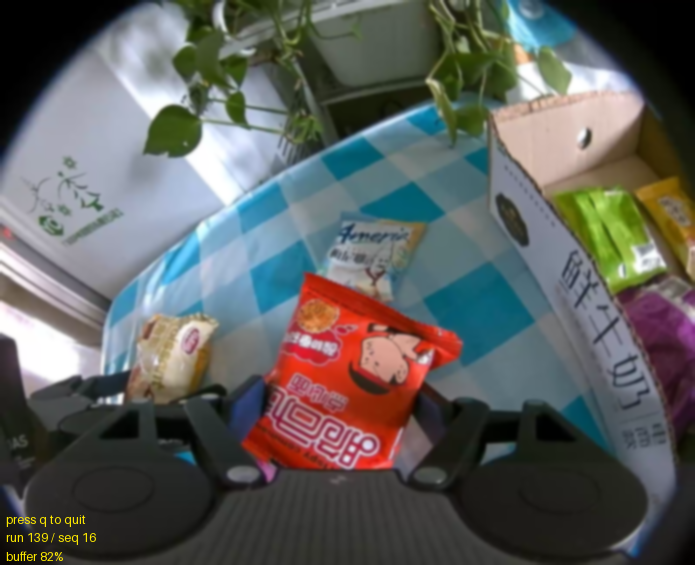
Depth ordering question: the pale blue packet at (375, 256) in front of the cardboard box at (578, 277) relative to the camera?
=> Nope
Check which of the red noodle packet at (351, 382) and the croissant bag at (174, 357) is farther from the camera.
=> croissant bag
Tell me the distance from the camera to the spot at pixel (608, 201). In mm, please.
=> 161
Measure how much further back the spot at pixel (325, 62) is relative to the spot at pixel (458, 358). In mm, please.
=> 303
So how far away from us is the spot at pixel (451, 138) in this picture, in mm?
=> 267
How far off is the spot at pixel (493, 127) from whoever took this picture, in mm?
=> 155
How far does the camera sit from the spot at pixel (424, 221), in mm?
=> 244
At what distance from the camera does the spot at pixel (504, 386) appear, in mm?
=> 166
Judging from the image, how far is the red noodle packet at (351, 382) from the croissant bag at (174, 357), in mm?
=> 150
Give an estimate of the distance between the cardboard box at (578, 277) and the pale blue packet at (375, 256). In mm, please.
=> 133
